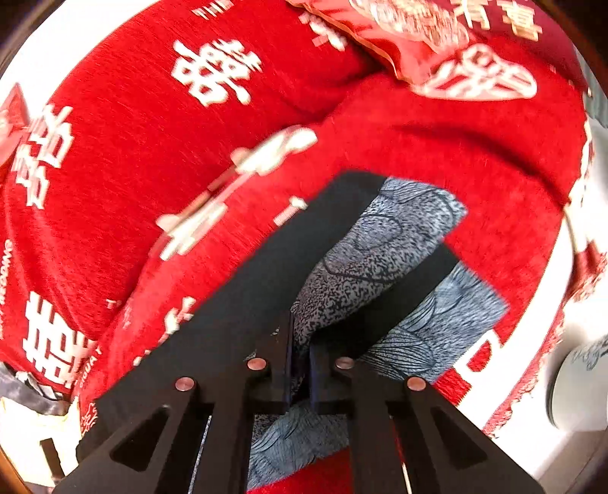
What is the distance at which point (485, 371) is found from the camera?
0.354 feet

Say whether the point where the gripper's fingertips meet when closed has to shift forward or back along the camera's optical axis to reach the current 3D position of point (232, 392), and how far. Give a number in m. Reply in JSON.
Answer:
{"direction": "back", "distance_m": 0.063}

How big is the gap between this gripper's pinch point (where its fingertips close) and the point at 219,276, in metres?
0.16

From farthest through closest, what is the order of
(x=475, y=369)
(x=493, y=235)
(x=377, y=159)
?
(x=377, y=159) > (x=493, y=235) > (x=475, y=369)

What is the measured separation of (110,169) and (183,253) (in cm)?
23.5

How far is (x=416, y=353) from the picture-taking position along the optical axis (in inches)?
4.92

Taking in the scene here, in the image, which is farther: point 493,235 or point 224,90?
point 224,90

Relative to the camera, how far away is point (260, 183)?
0.35 m

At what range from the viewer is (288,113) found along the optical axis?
411 millimetres

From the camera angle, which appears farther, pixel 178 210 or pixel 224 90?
pixel 178 210

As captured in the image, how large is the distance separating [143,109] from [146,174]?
13.1 cm

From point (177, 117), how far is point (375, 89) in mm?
394

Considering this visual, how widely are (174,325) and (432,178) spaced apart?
343 millimetres

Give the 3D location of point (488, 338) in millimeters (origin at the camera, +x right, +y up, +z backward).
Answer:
(130, -55, -114)

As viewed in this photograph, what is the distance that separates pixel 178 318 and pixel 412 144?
14.29 inches

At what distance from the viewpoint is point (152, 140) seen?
330 mm

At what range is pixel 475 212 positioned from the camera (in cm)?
15.8

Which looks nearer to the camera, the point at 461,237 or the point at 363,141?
the point at 461,237

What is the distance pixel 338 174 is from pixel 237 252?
0.15 m

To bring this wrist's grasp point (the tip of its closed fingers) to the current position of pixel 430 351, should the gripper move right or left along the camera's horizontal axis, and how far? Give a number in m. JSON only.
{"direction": "right", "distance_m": 0.083}

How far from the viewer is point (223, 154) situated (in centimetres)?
40.8

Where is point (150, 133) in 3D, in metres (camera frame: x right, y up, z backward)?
(-0.274, 0.232, -0.323)

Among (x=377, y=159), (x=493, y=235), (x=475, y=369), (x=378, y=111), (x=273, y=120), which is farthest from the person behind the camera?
(x=273, y=120)

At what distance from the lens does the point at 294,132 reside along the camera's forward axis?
39.4cm

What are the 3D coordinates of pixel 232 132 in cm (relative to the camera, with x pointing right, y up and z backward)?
(-12.6, 24.4, -39.0)

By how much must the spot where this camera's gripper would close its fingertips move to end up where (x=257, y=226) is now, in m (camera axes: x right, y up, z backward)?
(-0.051, 0.076, -0.151)

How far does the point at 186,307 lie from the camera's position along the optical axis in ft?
0.88
